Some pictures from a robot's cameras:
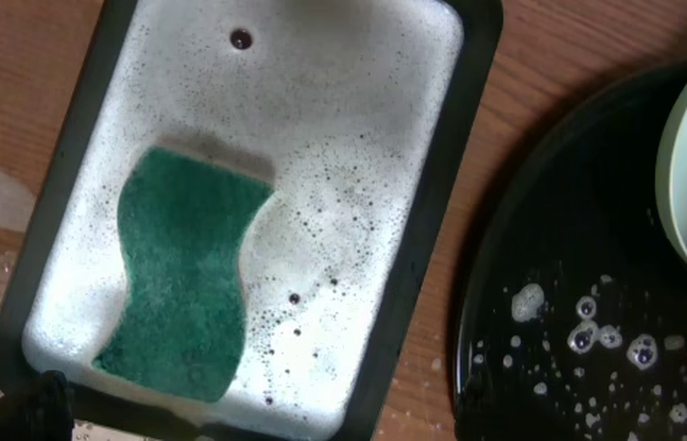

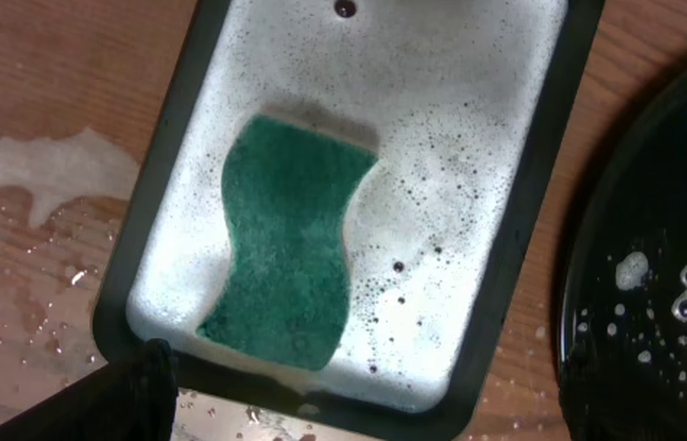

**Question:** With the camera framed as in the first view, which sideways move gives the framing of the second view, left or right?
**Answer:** Left

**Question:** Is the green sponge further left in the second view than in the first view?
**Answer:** No

